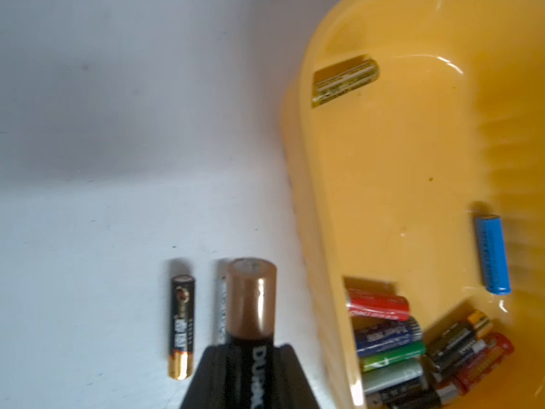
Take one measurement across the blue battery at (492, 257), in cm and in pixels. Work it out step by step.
True size ≈ 5.0 cm
Opposite edges: (486, 215), (498, 294)
Apparent size = √((498 − 486)² + (294 − 215)²) = 80 px
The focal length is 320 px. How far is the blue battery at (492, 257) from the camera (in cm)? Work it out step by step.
Distance = focal length × true size ÷ apparent size = 320 × 5.0 ÷ 80 = 20.0 cm
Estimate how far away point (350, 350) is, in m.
0.133
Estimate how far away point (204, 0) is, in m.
0.188
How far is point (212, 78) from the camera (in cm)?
18.9
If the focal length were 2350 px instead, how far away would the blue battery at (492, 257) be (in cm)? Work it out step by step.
Distance = focal length × true size ÷ apparent size = 2350 × 5.0 ÷ 80 = 146.9 cm
